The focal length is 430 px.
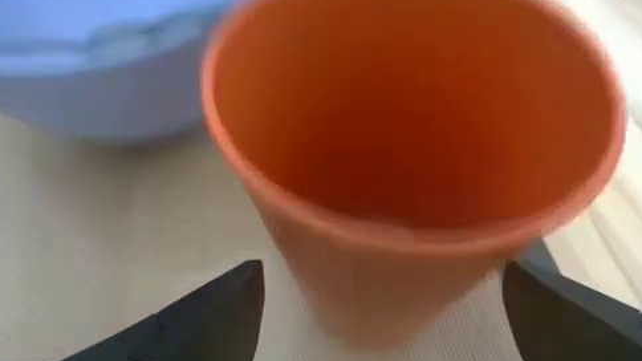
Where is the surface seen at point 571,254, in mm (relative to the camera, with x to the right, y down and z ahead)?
(109, 32, 179)

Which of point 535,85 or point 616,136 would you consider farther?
point 535,85

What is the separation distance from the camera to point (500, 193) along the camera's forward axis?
118 millimetres

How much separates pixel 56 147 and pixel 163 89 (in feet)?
0.34

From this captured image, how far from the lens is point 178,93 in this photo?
0.16m

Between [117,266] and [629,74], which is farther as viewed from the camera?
[629,74]

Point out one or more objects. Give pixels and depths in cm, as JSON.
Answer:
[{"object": "cup", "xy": [418, 161], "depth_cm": 14.8}]

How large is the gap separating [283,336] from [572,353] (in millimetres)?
110

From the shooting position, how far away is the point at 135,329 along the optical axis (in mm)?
69

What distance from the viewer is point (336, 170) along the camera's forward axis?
0.519 ft

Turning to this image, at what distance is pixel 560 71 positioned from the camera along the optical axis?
0.09 m

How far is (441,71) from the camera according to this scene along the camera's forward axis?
11.9cm

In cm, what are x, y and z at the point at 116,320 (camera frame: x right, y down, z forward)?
(-7.9, 5.4, 16.9)

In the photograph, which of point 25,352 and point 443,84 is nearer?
point 443,84

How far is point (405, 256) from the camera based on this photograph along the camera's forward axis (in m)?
0.07

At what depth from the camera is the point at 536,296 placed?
0.283 ft

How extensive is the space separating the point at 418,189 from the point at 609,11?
23.6 centimetres

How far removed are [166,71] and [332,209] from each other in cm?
7.9
